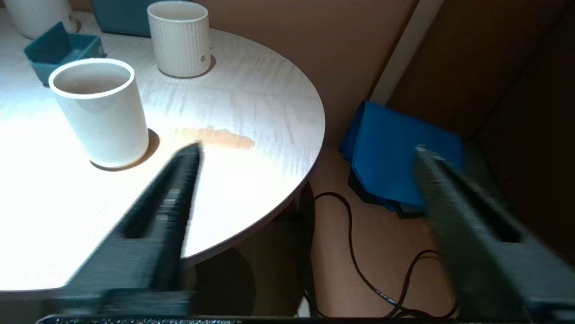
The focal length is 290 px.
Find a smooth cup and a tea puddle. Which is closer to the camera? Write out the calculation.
Smooth cup: pixel (101, 117), depth ~ 27.0 cm
Tea puddle: pixel (215, 137), depth ~ 38.5 cm
Comparison: 27.0 < 38.5
Answer: smooth cup
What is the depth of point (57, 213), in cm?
28.2
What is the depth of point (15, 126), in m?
0.359
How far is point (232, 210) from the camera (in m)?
0.302
